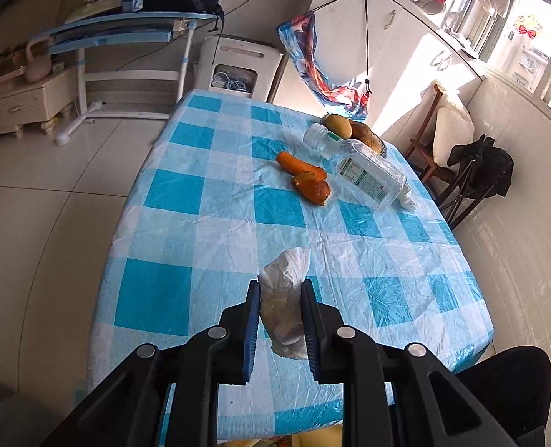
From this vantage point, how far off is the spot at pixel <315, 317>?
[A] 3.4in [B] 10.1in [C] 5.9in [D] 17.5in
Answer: [A]
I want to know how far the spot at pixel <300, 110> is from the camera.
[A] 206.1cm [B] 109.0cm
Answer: [B]
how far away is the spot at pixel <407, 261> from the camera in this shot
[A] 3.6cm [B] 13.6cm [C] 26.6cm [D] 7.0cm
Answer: [C]
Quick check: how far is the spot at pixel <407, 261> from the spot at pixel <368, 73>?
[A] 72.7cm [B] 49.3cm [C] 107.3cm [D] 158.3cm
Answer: [C]
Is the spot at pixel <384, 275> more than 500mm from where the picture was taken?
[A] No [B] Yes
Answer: [A]
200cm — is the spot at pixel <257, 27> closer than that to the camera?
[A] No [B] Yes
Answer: [B]
